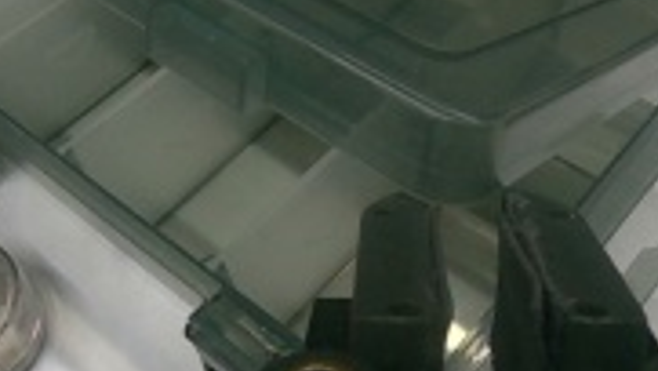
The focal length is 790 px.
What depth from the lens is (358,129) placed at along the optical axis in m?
0.121

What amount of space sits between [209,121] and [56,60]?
0.145 ft

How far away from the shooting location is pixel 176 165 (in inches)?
8.45

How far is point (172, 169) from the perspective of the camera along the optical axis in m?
0.214

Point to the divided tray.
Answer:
(125, 147)

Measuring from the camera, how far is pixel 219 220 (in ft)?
0.693

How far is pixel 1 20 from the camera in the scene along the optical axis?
0.218m

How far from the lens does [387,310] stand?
7.7cm

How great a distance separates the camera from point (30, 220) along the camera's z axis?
0.723 ft

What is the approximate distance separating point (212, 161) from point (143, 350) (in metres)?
0.054

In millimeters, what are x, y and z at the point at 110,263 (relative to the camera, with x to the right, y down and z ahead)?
(-55, 20, 208)

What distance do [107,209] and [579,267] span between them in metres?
0.114

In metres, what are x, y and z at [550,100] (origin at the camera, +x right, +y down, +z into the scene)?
(0.032, -0.012, 0.112)

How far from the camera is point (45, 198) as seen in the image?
224mm
